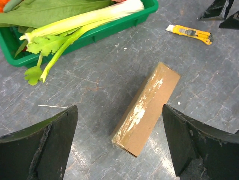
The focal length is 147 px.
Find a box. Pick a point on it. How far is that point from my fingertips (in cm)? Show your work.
Where the fingertips would meet: pixel (119, 109), depth ≈ 14.9 cm
Box: pixel (146, 108), depth ≈ 26.7 cm
Ahead = object depth - fingertip depth = 26.7 - 14.9 = 11.8 cm
Right of the fingertips ≈ 4.7 cm
Down from the fingertips ≈ 1.3 cm
Straight-line distance = √(ahead² + right² + down²) = √(11.8² + 4.7² + 1.3²) = 12.8 cm
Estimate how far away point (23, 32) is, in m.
0.297
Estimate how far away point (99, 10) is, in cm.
32.2
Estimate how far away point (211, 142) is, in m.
0.069
